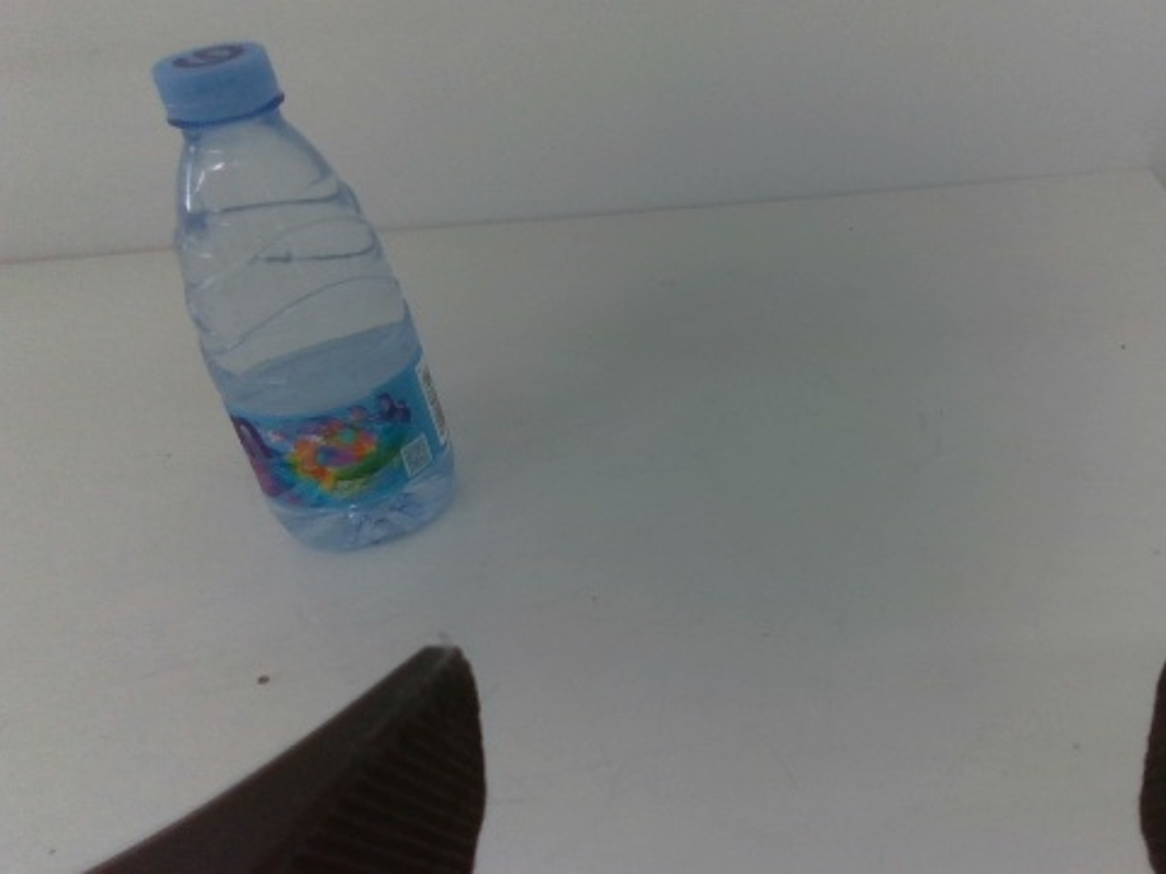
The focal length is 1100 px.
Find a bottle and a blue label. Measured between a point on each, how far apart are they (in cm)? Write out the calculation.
Bottle: at (309, 343), depth ~ 33.8 cm
Blue label: at (336, 457), depth ~ 35.6 cm
Offset in the image plane ~ 3.5 cm
Depth offset = 35.6 - 33.8 = 1.8 cm
Distance = sqrt(offset in the image plane**2 + depth offset**2) = sqrt(3.5**2 + 1.8**2) = 3.9 cm
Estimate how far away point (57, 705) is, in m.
0.332
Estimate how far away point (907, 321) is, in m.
0.493
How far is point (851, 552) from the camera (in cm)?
36.5
